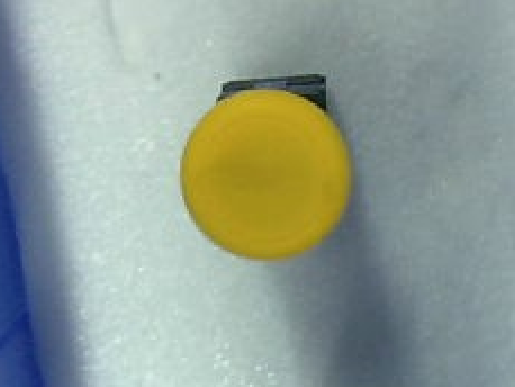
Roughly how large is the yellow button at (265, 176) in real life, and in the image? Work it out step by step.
True span ≈ 3.7 cm
Edges: (265, 91), (265, 257)
Apparent span = 257 - 91 = 166 px
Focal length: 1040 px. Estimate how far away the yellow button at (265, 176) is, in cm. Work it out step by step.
Distance = focal length * true span / apparent span = 1040 * 3.7 / 166 = 23.2 cm
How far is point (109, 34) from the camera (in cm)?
29.9
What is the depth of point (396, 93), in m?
0.306
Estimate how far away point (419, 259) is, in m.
0.319
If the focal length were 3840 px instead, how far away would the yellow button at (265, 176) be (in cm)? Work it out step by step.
Distance = focal length * true span / apparent span = 3840 * 3.7 / 166 = 85.6 cm
